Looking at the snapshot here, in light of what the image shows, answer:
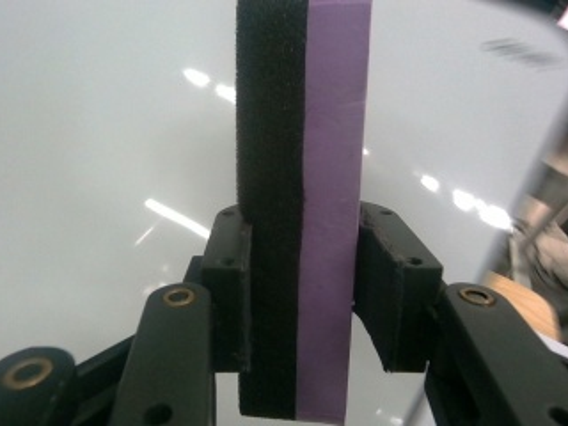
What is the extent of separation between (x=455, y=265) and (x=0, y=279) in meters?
0.238

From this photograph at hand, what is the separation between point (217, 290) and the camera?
0.076 metres

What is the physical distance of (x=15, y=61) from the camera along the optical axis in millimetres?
223

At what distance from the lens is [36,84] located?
21.9 cm

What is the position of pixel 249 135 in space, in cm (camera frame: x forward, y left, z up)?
(8.7, 0.8, 1.8)

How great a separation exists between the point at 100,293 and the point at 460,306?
184 mm

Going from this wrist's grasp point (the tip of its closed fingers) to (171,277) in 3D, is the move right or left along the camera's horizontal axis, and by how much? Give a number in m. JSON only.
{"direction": "left", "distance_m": 0.062}

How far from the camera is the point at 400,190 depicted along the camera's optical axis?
7.35 inches

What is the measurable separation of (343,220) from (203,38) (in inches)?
6.50

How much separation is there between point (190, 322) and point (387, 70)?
17.2cm

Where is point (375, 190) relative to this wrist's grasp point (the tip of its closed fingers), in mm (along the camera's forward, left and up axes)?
(76, -40, 17)

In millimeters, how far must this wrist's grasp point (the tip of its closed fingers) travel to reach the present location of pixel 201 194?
100

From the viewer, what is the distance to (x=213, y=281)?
75mm

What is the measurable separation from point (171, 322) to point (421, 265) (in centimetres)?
4.8

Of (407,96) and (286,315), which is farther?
(407,96)

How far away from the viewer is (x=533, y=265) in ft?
5.640

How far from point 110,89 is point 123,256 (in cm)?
9.4

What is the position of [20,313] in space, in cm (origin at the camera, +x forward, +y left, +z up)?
(20.4, 14.4, -5.5)

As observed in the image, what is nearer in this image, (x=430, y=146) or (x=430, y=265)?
(x=430, y=265)

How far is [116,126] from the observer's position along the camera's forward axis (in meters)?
0.210

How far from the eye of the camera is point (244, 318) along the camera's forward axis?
0.078m

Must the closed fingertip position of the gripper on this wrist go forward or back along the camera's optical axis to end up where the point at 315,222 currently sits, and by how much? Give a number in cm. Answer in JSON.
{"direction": "back", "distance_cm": 2.4}

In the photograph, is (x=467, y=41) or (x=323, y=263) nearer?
(x=323, y=263)

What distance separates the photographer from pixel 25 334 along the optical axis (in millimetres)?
202

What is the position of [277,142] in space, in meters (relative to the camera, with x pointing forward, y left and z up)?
(0.086, 0.001, 0.016)
